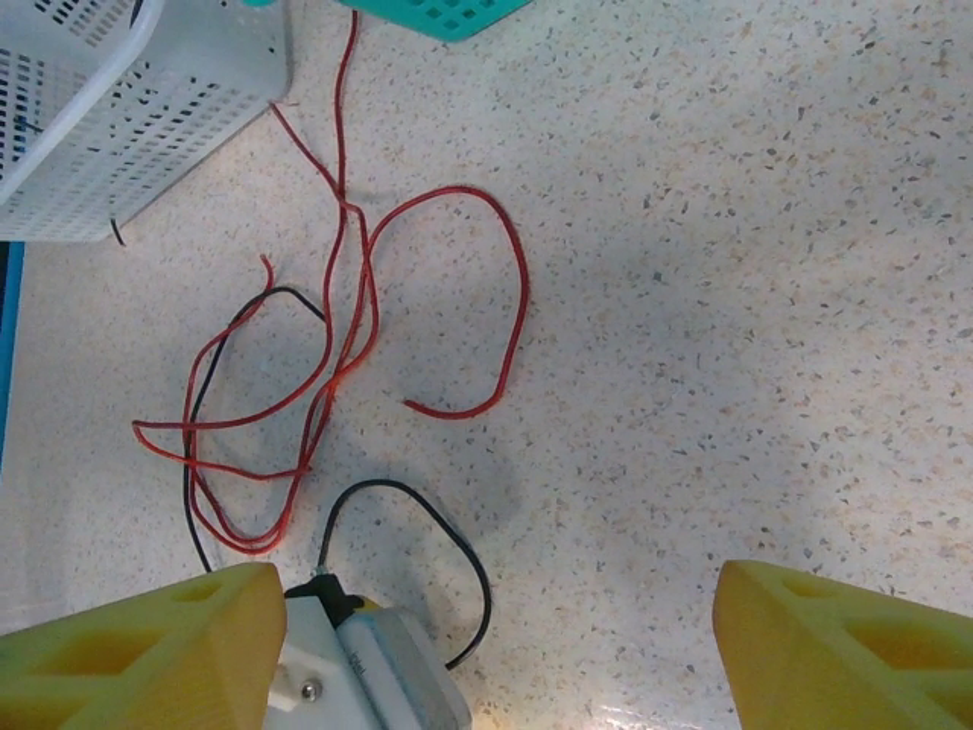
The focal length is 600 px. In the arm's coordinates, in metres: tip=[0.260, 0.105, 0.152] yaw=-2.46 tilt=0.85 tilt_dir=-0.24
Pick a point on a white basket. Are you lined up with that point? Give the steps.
White basket: pixel (116, 102)
Where the gripper would land if lowered vertically: (725, 530)
Error right in the picture ≈ -0.291 m
Error up in the picture ≈ 0.231 m
Picture right, in the arm's axes = (cos(yaw), sin(yaw)) = (cos(-2.46), sin(-2.46)) = (-0.777, -0.630)
Picture up, in the arm's axes = (-sin(yaw), cos(yaw)) = (0.630, -0.777)
Move = error right × picture right + error up × picture up = -0.291 × (-0.777, -0.630) + 0.231 × (0.630, -0.777) = (0.372, 0.004) m
Goal = tip + move = (0.260, 0.105) + (0.372, 0.004) = (0.632, 0.109) m
Length of the move = √(0.372² + 0.004²) = 0.372 m
Lined up (within 0.02 m)? 0.372 ≥ 0.02, so no
